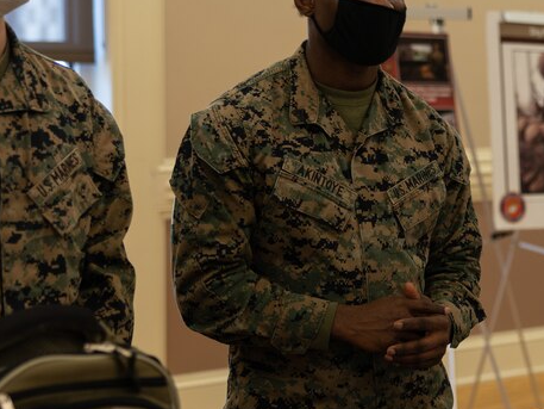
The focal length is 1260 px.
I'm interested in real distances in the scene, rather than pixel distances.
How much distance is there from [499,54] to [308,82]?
91.7 inches

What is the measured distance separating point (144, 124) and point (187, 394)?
1059 millimetres

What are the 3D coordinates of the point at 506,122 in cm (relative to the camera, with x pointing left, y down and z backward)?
(-83, -29, -441)

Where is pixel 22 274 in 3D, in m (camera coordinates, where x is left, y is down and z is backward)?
(0.35, 0.10, -1.82)

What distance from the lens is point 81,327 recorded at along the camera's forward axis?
1322 millimetres

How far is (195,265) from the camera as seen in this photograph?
2.07 metres

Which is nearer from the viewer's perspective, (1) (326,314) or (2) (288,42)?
(1) (326,314)

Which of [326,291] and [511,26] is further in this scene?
[511,26]

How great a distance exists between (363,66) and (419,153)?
0.59ft

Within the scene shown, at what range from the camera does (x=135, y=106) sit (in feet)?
15.8

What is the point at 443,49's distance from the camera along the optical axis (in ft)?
14.8

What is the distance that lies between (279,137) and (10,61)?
1.51ft

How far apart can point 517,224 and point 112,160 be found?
2.71 meters

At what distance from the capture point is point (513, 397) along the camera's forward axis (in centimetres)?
552

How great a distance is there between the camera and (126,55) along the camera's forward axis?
480 centimetres

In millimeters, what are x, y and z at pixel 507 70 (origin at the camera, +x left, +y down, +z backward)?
(-830, -472, -4405)

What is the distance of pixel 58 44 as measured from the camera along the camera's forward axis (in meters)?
4.78

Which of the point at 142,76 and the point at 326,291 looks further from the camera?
the point at 142,76

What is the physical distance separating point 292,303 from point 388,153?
33cm

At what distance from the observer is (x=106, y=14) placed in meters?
4.76

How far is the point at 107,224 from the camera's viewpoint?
1948 millimetres
